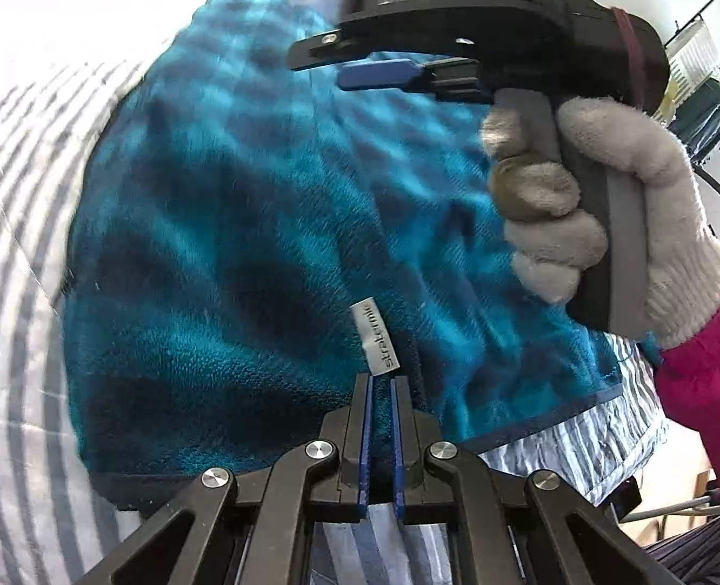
Between the spot at (x=336, y=410) and the fleece at pixel (x=248, y=240), which is further from where the shot was taken? Reply in plain English.
It would be the fleece at pixel (x=248, y=240).
Of the two, the spot at (x=466, y=490) and the spot at (x=305, y=413), which one is farther back? Reply in plain English.
the spot at (x=305, y=413)
Of the two, the spot at (x=131, y=449) and the spot at (x=454, y=309), which is closest to the camera? Reply in plain English.
The spot at (x=131, y=449) sits closer.
